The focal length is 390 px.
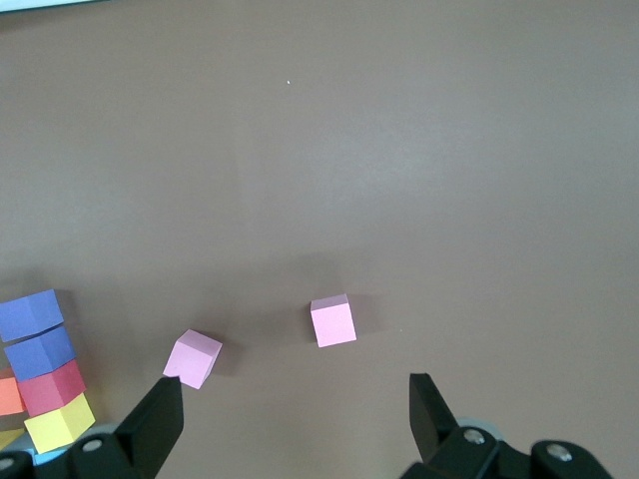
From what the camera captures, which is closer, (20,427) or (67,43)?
(67,43)

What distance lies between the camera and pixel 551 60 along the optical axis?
61.4 cm

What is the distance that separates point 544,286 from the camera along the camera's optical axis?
2.126ft

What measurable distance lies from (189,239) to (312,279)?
217mm

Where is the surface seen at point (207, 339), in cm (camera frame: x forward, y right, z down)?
(65.0, -19.3, 16.7)

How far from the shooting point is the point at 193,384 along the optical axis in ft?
1.999

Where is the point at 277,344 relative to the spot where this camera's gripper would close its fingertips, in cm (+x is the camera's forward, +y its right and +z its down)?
(49.9, -6.6, 11.9)

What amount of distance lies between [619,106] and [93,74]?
2.810 feet

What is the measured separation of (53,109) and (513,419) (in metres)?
0.943

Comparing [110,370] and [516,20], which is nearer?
[516,20]

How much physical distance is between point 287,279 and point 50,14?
0.575 metres

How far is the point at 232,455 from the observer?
68.4 centimetres

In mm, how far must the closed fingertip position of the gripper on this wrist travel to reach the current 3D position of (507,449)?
85

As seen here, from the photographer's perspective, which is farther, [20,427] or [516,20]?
[20,427]

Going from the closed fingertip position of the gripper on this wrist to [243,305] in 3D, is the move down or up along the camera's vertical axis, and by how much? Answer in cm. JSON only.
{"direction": "down", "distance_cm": 5.1}

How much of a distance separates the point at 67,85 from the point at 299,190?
41.7cm

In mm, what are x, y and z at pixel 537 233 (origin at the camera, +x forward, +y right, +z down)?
(640, 360, -13)

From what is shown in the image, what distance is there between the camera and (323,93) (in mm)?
623

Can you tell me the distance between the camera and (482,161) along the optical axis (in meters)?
0.631

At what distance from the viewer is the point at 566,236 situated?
64.0 centimetres

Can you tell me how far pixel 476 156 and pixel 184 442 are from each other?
70.7 centimetres

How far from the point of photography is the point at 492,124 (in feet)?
2.050

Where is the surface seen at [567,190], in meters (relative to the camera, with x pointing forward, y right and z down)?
(0.633, 0.406, -0.084)

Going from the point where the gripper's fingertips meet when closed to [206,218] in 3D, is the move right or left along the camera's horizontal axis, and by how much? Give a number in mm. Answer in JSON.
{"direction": "left", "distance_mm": 182}

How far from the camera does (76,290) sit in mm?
659
